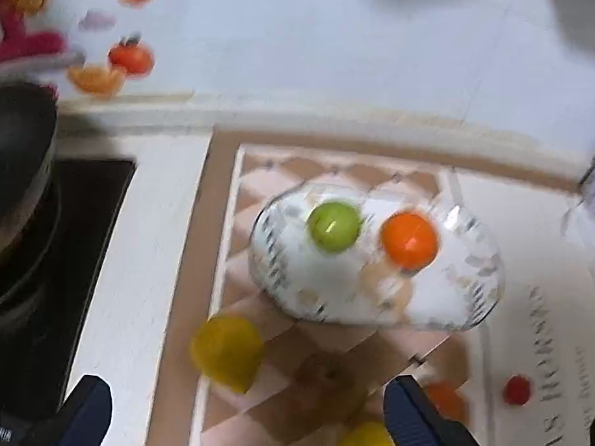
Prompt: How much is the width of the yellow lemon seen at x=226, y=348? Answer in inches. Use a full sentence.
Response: The yellow lemon seen at x=226, y=348 is roughly 2.3 in across.

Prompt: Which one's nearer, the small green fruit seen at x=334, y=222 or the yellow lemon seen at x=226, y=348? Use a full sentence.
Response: Of the small green fruit seen at x=334, y=222 and the yellow lemon seen at x=226, y=348, the one in front from the camera's view is the yellow lemon.

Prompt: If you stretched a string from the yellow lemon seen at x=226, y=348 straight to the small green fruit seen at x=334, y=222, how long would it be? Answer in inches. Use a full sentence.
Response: Measured point to point, the yellow lemon seen at x=226, y=348 and the small green fruit seen at x=334, y=222 are 6.3 in apart.

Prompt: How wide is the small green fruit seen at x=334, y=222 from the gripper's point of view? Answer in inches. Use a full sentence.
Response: The physical width of the small green fruit seen at x=334, y=222 comes out to 2.1 in.

